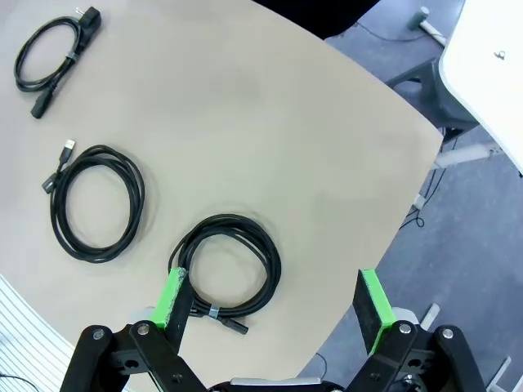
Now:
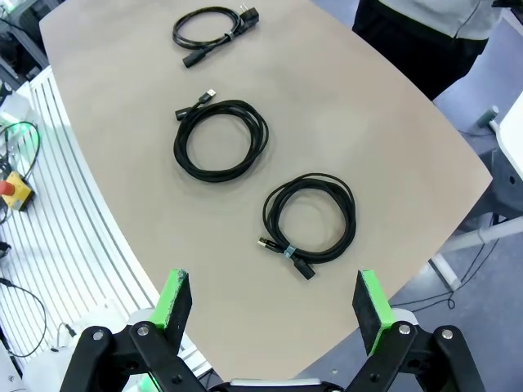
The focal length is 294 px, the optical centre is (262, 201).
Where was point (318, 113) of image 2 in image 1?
[198, 126]
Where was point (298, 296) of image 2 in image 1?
[240, 347]
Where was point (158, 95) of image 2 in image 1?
[23, 166]
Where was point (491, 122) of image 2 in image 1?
[423, 24]
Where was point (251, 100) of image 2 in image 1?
[115, 137]
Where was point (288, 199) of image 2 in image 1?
[193, 252]
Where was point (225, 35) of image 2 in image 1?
[68, 58]
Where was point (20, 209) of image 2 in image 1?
out of view
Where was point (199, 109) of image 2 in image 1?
[64, 173]
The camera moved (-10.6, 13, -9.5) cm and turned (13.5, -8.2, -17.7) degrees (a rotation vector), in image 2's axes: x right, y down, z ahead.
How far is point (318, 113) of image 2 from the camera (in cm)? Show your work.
Same point in image 1: (198, 126)
Lens distortion: small
With the camera's turn undone = (198, 126) rotated by (-13.5, 8.2, 17.7) degrees = (256, 188)
Parallax in y = 188 − 113 = 75 px
Pixels from centre = 188 − 201 = -13 px
Depth = (focal length × move down − pixels from centre × move ahead) ÷ parallax = (294 × 13 − (-13) × (-9.5)) ÷ 75 = (3822 − 123.5) ÷ 75 = 3698.5 ÷ 75 = 49.3 cm
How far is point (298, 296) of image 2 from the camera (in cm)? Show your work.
Same point in image 1: (240, 347)
Lens distortion: too large to triangulate
Depth ≈ 41.2 cm
